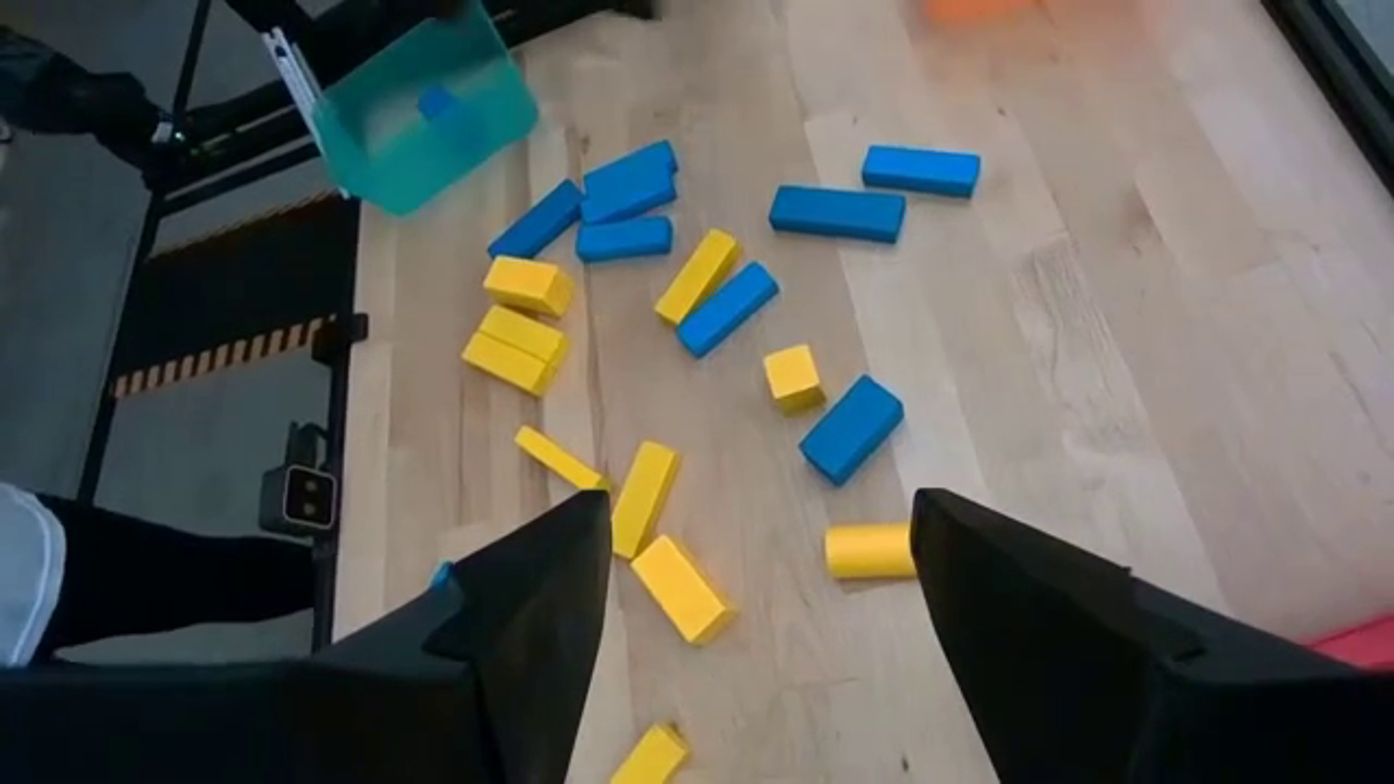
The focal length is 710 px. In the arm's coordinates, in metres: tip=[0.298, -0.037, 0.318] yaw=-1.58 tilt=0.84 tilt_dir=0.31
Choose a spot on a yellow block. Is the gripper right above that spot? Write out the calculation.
Yellow block: pixel (700, 610)
Spot straight below the gripper: (913, 657)
Error right in the image ≈ -0.114 m
Error up in the image ≈ 0.026 m
Image right, in the arm's axes = (cos(yaw), sin(yaw)) = (cos(-1.58), sin(-1.58)) = (-0.009, -1.000)
Image up, in the arm's axes = (-sin(yaw), cos(yaw)) = (1.000, -0.009)
Move = error right · image right + error up · image up = -0.114 · (-0.009, -1.000) + 0.026 · (1.000, -0.009) = (0.027, 0.114) m
New position = tip + move = (0.298, -0.037) + (0.027, 0.114) = (0.325, 0.077) m
Length of the move = √(0.027² + 0.114²) = 0.117 m
Lined up (within 0.02 m)? 0.117 ≥ 0.02, so no
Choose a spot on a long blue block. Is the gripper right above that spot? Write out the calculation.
Long blue block: pixel (863, 417)
Spot straight below the gripper: (913, 657)
Error right in the image ≈ -0.011 m
Error up in the image ≈ 0.132 m
Image right, in the arm's axes = (cos(yaw), sin(yaw)) = (cos(-1.58), sin(-1.58)) = (-0.009, -1.000)
Image up, in the arm's axes = (-sin(yaw), cos(yaw)) = (1.000, -0.009)
Move = error right · image right + error up · image up = -0.011 · (-0.009, -1.000) + 0.132 · (1.000, -0.009) = (0.132, 0.010) m
New position = tip + move = (0.298, -0.037) + (0.132, 0.010) = (0.430, -0.027) m
Length of the move = √(0.132² + 0.010²) = 0.132 m
Lined up (within 0.02 m)? 0.132 ≥ 0.02, so no
